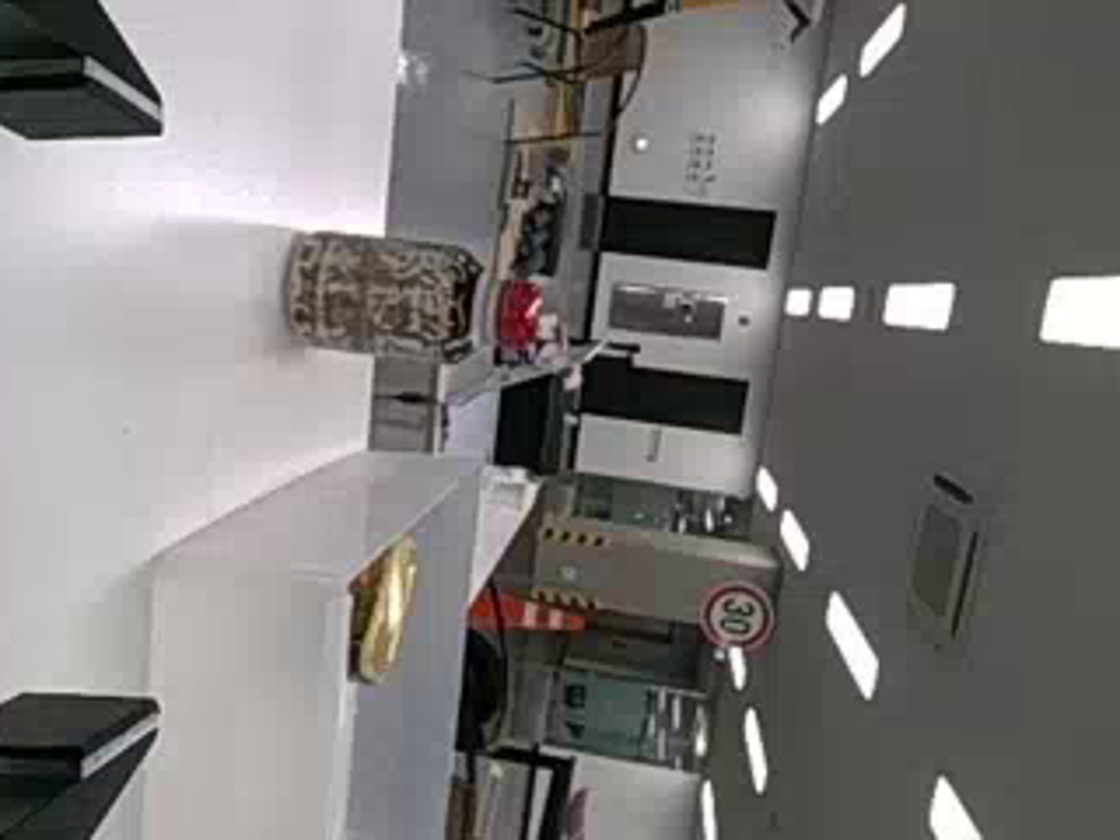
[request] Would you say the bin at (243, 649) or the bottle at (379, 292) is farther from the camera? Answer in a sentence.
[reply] As for the bin at (243, 649) and the bottle at (379, 292), the farther away is the bottle.
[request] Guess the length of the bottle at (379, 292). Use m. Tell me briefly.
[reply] At its longest, the bottle at (379, 292) measures roughly 0.104 meters.
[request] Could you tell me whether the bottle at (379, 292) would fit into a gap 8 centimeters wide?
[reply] yes
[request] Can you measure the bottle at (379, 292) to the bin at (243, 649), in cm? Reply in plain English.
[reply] Straight-line distance, the bottle at (379, 292) to the bin at (243, 649): 18.5 centimeters.
